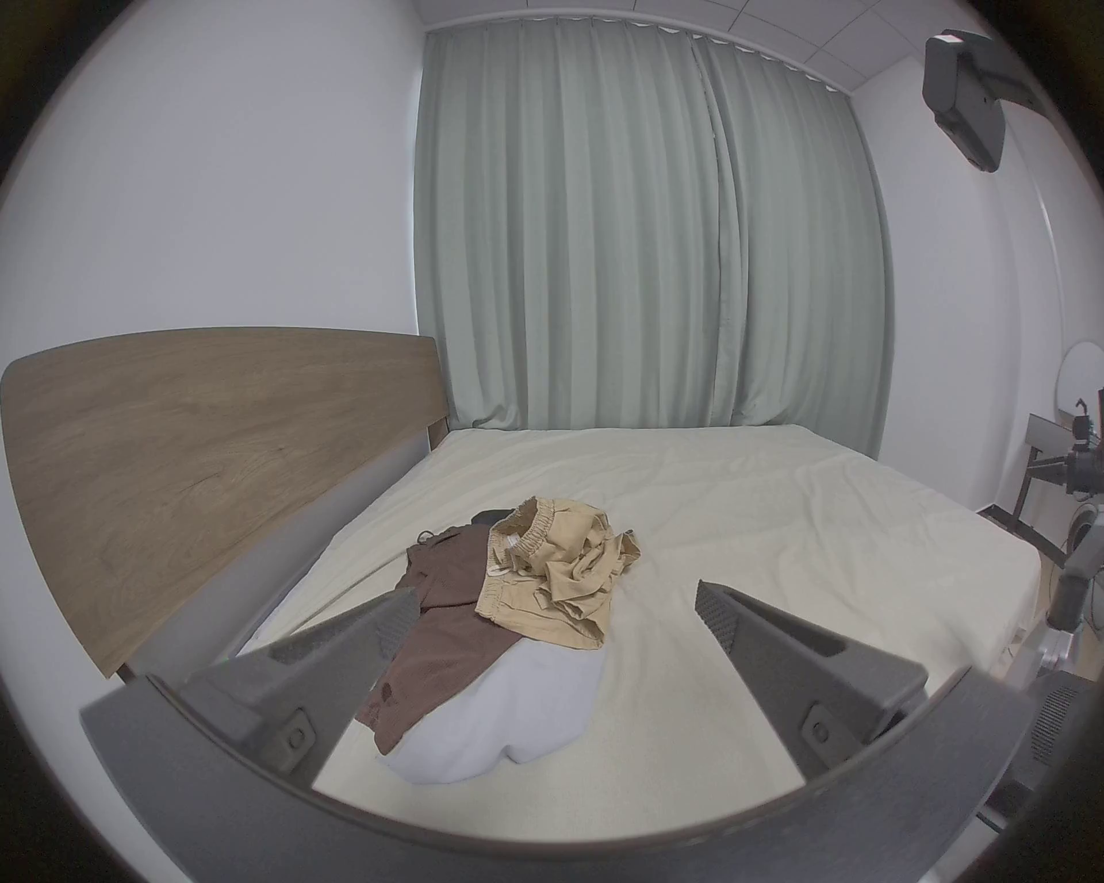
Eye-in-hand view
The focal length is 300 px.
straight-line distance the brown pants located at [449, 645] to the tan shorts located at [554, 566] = 0.175 meters
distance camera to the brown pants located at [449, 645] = 0.316 meters
